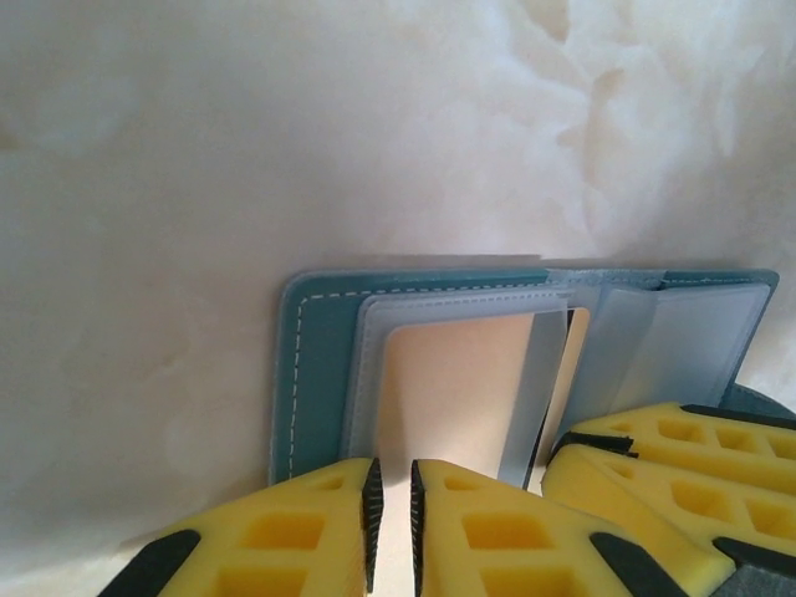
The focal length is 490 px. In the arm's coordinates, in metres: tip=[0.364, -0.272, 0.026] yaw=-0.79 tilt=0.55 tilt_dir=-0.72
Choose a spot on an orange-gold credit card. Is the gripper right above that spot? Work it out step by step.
Orange-gold credit card: at (448, 398)
Where the gripper would land: (380, 464)
Gap right in the picture ≈ 0.016 m
Gap up in the picture ≈ 0.011 m
Picture right, in the arm's axes = (cos(yaw), sin(yaw)) = (cos(-0.79), sin(-0.79)) = (0.704, -0.710)
Picture up, in the arm's axes = (-sin(yaw), cos(yaw)) = (0.710, 0.704)
Move = gap right × picture right + gap up × picture up = 0.016 × (0.704, -0.710) + 0.011 × (0.710, 0.704) = (0.019, -0.004) m
Goal = tip + move = (0.364, -0.272) + (0.019, -0.004) = (0.383, -0.276) m
Length of the move = √(0.019² + (-0.004)²) = 0.019 m
Lined up (within 0.02 m)? 0.019 < 0.02, so yes
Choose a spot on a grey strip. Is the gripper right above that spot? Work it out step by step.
Grey strip: at (537, 384)
Where the gripper would land: (380, 464)
Gap right in the picture ≈ 0.041 m
Gap up in the picture ≈ 0.006 m
Picture right, in the arm's axes = (cos(yaw), sin(yaw)) = (cos(-0.79), sin(-0.79)) = (0.704, -0.710)
Picture up, in the arm's axes = (-sin(yaw), cos(yaw)) = (0.710, 0.704)
Move = gap right × picture right + gap up × picture up = 0.041 × (0.704, -0.710) + 0.006 × (0.710, 0.704) = (0.033, -0.025) m
Goal = tip + move = (0.364, -0.272) + (0.033, -0.025) = (0.397, -0.297) m
Length of the move = √(0.033² + (-0.025)²) = 0.041 m
Lined up (within 0.02 m)? 0.041 ≥ 0.02, so no
